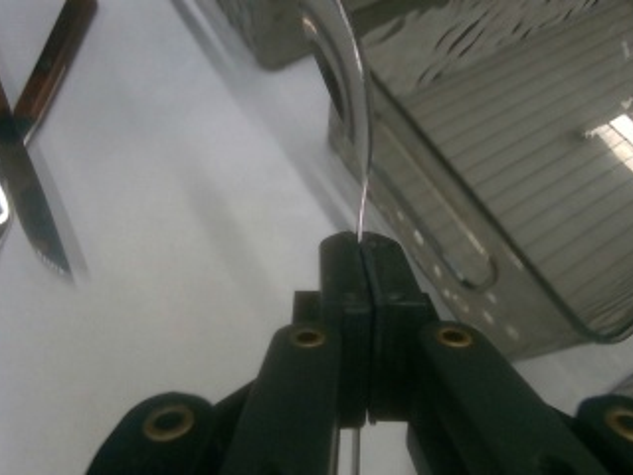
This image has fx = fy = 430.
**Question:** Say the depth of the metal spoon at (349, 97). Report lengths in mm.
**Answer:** Depth: 104 mm.

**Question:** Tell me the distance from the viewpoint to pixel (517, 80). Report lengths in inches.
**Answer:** It's 10.3 in away.

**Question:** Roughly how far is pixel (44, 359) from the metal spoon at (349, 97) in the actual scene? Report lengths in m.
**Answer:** Straight line: 0.179 m.

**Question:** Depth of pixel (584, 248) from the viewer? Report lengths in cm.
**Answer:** Its depth is about 22.1 cm.

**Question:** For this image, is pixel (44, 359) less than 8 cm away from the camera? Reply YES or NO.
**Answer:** NO

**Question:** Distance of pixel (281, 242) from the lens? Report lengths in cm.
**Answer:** That's 21.8 cm.

